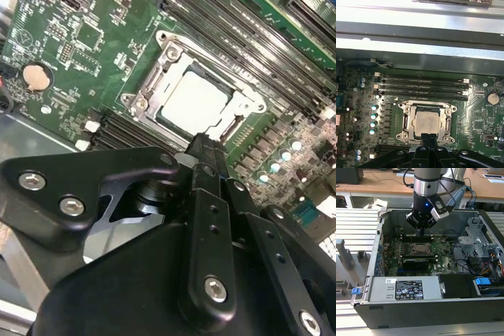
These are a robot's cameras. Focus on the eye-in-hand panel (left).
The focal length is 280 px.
[request] How much farther than the spot at pixel (x=191, y=286) is the spot at pixel (x=334, y=105) from the camera?
[reply] 138mm
[request] From the camera's point of view, is the spot at pixel (x=227, y=16) or the cpu at (x=192, y=102) farther away?
[reply] the cpu at (x=192, y=102)
[request] what is distance of the spot at pixel (x=20, y=168) to the camera
[reply] 74mm
